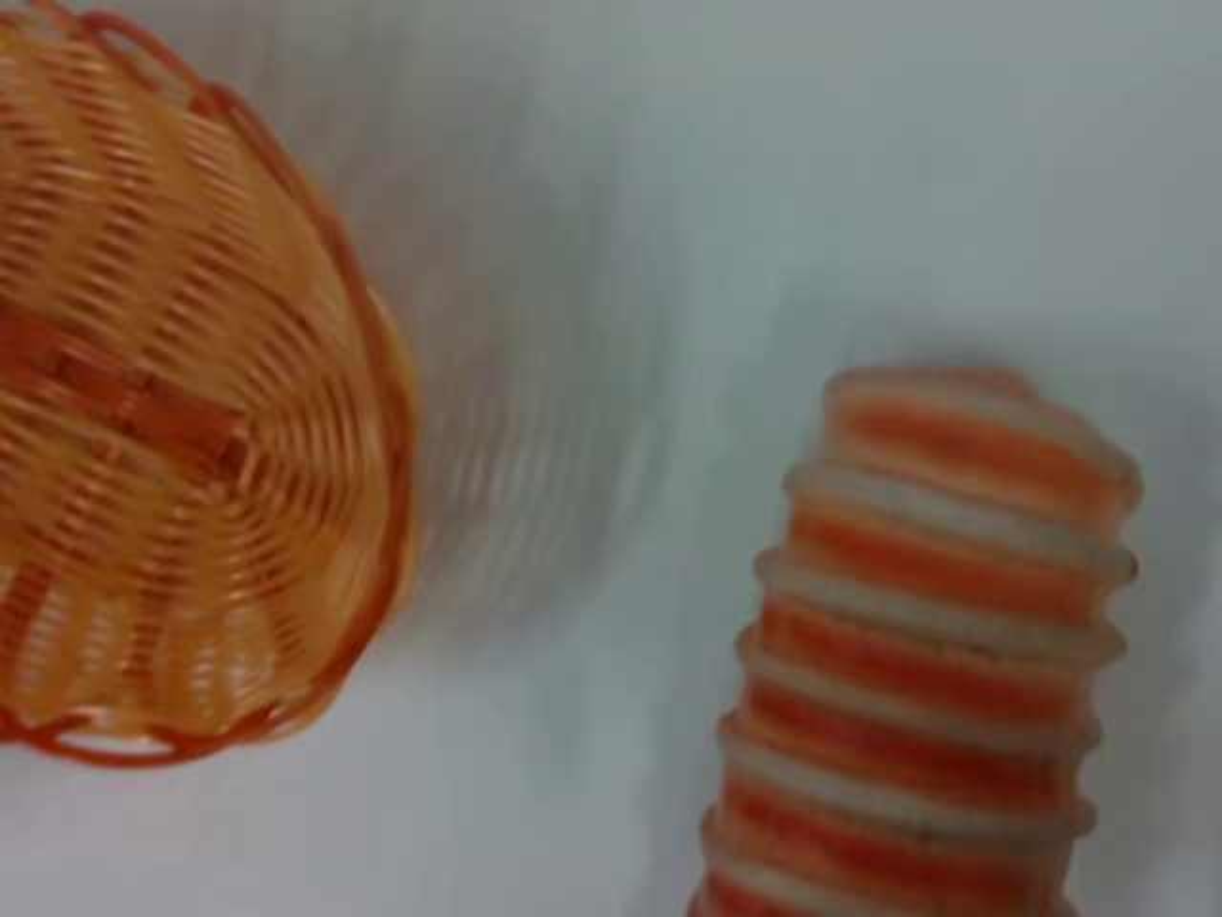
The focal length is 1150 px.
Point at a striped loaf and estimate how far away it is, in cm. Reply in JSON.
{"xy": [905, 740], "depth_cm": 18.0}
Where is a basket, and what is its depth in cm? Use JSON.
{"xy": [210, 402], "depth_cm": 24.2}
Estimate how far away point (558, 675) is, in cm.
23.6
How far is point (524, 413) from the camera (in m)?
0.239
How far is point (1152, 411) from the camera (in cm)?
21.3
